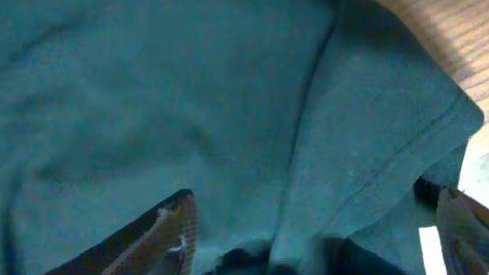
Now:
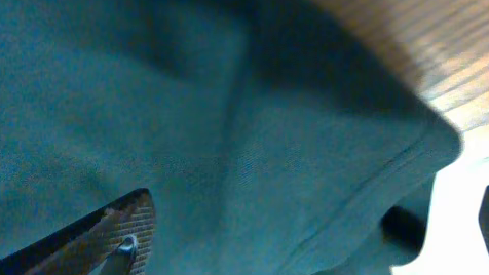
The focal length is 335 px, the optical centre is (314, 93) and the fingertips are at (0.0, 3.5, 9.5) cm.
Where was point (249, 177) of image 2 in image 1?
[318, 127]
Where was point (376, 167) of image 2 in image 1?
[415, 132]
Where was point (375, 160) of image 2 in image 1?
[414, 126]
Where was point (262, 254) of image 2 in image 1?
[318, 200]
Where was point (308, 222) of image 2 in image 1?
[356, 177]
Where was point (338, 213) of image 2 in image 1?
[380, 176]
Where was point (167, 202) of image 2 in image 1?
[251, 151]
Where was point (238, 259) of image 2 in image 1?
[301, 199]
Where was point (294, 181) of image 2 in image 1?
[350, 138]
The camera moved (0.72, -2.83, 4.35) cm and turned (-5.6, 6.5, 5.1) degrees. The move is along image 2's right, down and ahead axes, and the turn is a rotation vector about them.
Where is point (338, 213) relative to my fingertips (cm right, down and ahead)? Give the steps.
Match in image 1: (380, 176)
Lens distortion: small
Corrected for the turn = (380, 176) rotated by (5.6, -6.5, -5.1) degrees = (346, 137)
Disparity in y = 137 − 213 = -76 px
Pixels from centre = 137 − 93 = 44 px
Depth = (focal length × move down − pixels from centre × move ahead) / disparity = (335 × (-2.83) − 44 × 4.35) / (-76) = (-948.05 − 191.4) / (-76) = -1139.45 / (-76) = 15.0 cm
Right of the camera = (x − centre x) × depth / focal length = (338 − 314) × 15.0 / 335 = 1.1 cm
Down from the camera = (y − centre y) × depth / focal length = (213 − 93) × 15.0 / 335 = 5.4 cm
From the fingertips = (right, down, depth) − fingertips = (1.1, 5.4, 15.0) − (0.0, 3.5, 9.5) = (1.1, 1.9, 5.5) cm
Is that point where the fingertips would close? no
